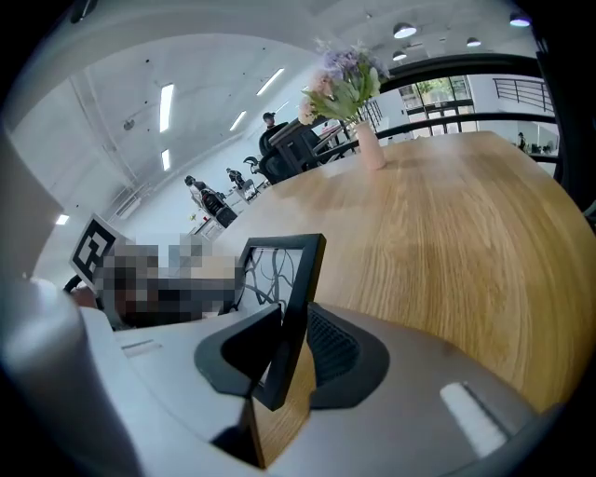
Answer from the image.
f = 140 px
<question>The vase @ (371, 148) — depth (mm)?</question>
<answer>Around 303mm.</answer>
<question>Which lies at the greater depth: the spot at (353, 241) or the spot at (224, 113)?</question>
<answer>The spot at (224, 113).</answer>
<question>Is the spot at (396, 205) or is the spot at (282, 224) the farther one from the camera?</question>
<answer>The spot at (282, 224).</answer>
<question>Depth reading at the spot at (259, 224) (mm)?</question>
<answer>Around 514mm.</answer>
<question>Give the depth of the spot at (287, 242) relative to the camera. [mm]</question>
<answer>Around 131mm.</answer>
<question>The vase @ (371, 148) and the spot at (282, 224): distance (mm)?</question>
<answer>Around 316mm.</answer>
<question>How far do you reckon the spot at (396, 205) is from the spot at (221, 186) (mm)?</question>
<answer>Around 6006mm.</answer>
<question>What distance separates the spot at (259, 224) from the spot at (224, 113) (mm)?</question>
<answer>Around 5731mm.</answer>
